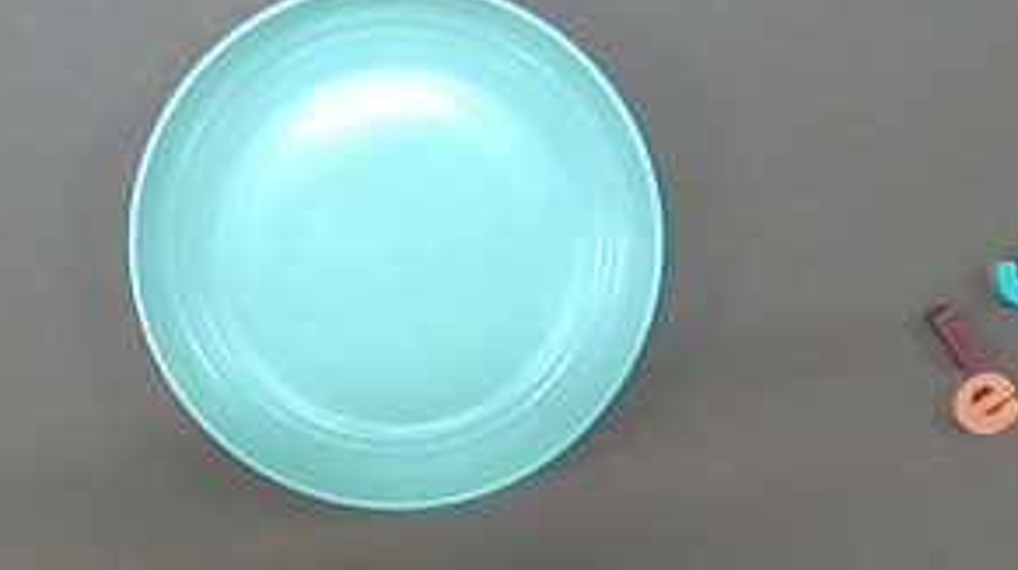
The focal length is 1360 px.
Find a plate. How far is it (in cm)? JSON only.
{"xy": [397, 239], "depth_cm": 51.8}
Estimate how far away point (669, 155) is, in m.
0.520
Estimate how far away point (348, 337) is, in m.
0.524
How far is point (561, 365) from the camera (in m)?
0.520
